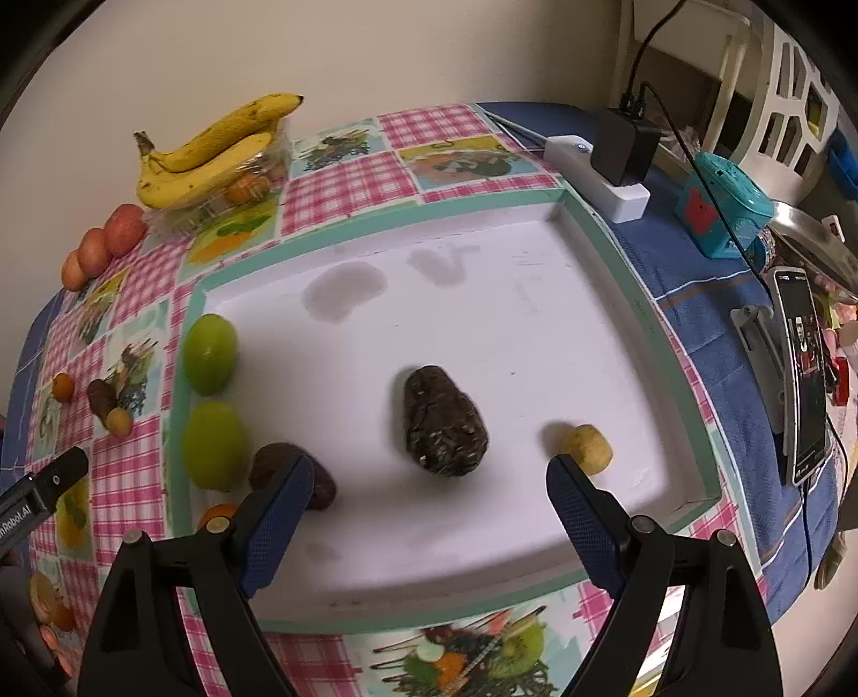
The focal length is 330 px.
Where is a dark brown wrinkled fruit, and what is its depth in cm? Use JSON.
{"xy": [445, 429], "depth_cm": 13.4}
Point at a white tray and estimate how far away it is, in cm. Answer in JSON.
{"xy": [508, 298], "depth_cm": 19.7}
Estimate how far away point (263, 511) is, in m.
0.074
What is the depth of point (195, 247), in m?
0.262
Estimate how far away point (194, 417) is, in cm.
14.5
